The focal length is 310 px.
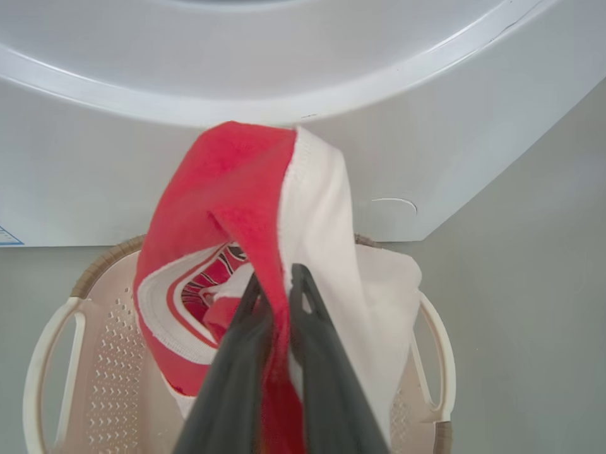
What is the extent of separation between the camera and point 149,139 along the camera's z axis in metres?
0.244

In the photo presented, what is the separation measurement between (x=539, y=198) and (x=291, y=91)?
663 mm

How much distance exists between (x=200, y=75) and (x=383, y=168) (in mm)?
163

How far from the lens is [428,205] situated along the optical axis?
1.068ft

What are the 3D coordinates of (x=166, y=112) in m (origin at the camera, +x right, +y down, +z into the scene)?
(-0.100, -0.084, 0.223)

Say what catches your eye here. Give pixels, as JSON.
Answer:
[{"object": "fabric", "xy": [240, 208]}, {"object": "basket", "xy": [58, 352]}]

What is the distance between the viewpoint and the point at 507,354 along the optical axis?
45.4 cm

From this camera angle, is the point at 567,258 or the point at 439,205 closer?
the point at 439,205

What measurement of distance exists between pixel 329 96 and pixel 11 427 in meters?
0.424

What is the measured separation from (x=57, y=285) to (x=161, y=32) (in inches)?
12.30

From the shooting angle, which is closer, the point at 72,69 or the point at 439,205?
the point at 72,69

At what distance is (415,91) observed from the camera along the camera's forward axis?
0.708 ft

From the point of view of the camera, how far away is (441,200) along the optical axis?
317 millimetres

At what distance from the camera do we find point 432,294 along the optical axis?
0.468 m

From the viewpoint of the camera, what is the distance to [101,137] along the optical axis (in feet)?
0.792

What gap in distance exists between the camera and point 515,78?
7.95 inches

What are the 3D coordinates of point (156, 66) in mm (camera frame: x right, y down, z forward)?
(-98, -108, 203)

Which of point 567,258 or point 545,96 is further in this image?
point 567,258
